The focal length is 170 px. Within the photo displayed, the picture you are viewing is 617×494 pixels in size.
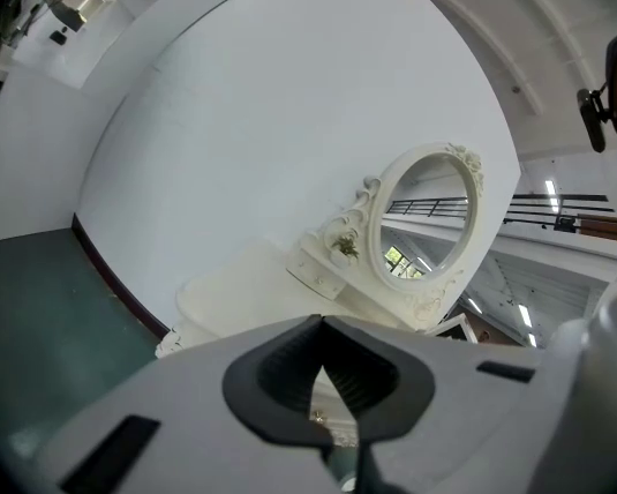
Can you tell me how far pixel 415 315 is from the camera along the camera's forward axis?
2.255 feet

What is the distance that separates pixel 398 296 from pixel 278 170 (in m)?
0.684

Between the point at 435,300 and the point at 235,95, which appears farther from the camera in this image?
the point at 435,300

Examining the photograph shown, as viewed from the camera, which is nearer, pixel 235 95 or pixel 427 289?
pixel 235 95

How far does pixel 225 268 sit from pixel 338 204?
445 millimetres

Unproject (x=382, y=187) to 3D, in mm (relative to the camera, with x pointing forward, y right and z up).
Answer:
(554, 258, 207)

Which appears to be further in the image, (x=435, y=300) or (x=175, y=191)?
(x=435, y=300)

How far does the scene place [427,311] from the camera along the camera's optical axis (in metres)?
0.680

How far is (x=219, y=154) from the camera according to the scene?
21.67 inches

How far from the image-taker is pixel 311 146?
1.821 ft

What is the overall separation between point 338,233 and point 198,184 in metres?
0.543

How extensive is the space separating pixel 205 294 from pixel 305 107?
25.79 inches

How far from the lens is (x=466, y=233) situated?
0.631 metres

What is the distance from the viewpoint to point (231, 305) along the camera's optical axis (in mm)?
241

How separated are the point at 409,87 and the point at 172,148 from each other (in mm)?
1010

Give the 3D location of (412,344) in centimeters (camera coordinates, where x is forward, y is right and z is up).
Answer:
(6.6, 4.6, -4.5)

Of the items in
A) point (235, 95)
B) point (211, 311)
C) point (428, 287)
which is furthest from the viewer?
point (428, 287)

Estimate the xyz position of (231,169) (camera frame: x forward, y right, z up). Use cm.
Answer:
(56.4, -28.1, 27.4)

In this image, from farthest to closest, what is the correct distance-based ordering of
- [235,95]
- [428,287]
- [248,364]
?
1. [428,287]
2. [235,95]
3. [248,364]

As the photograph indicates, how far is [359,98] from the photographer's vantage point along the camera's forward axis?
509 millimetres

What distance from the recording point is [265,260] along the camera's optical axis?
1.534ft

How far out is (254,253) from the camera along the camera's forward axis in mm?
451

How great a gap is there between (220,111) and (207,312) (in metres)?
0.699
